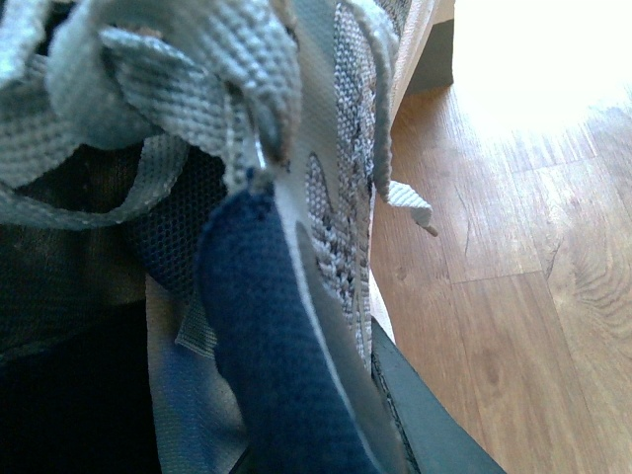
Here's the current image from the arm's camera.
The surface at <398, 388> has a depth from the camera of 3 inches.
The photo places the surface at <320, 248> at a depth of 3 inches.
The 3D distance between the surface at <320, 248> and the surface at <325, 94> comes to 1 inch.
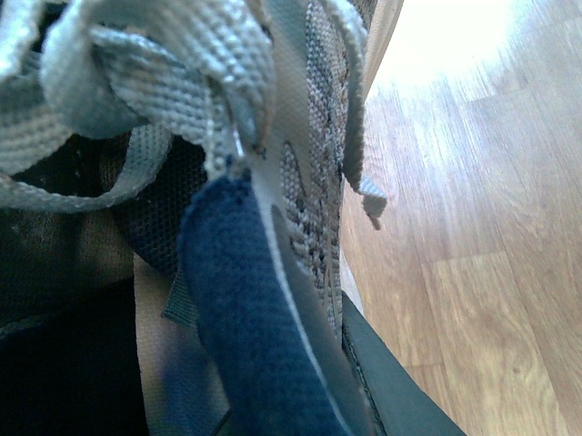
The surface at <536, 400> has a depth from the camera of 17 inches.
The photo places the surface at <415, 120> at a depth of 23 inches.
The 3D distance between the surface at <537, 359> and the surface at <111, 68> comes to 21 inches.
